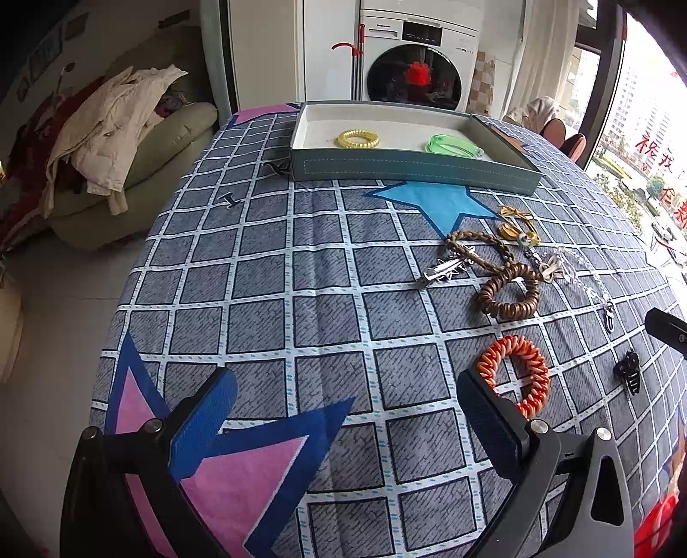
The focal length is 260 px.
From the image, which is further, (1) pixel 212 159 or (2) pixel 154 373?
(1) pixel 212 159

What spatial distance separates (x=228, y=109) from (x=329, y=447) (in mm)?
1239

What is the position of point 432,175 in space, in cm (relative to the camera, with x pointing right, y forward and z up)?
(8.7, 24.1, 12.0)

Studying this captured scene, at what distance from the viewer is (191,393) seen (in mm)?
126

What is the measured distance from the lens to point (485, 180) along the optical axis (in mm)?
243

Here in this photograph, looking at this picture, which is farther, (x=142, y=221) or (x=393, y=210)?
(x=142, y=221)

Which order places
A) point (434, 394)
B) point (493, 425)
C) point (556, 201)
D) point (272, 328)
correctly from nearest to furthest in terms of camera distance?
1. point (493, 425)
2. point (434, 394)
3. point (272, 328)
4. point (556, 201)

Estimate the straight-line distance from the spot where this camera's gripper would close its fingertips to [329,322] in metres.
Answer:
0.030

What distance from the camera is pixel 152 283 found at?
0.551ft

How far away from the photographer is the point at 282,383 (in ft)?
0.431

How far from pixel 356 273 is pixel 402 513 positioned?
0.145 m

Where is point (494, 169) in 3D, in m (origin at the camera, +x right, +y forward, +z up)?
(0.158, 0.229, 0.133)

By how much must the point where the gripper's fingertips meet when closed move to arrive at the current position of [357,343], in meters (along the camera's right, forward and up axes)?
(0.006, 0.014, 0.007)

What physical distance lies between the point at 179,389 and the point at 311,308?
0.096 metres

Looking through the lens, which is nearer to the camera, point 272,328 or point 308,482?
point 308,482

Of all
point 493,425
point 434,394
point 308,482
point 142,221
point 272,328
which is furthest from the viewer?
point 142,221

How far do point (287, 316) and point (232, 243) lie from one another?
0.086 meters

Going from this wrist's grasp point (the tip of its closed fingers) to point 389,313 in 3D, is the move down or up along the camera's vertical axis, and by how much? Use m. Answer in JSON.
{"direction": "up", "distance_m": 0.023}

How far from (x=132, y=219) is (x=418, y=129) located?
1.064 m

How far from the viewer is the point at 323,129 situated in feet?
1.077

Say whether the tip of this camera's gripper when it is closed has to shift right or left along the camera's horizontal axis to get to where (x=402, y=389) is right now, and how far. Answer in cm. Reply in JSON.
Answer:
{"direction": "right", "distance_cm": 2.9}

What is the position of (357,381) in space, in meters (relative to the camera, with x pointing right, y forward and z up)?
(0.006, 0.132, -0.045)

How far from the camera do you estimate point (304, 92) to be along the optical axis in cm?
102.5

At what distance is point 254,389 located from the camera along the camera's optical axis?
0.129 metres

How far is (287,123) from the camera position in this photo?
0.359 metres

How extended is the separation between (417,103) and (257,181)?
1.270m

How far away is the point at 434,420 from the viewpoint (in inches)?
4.66
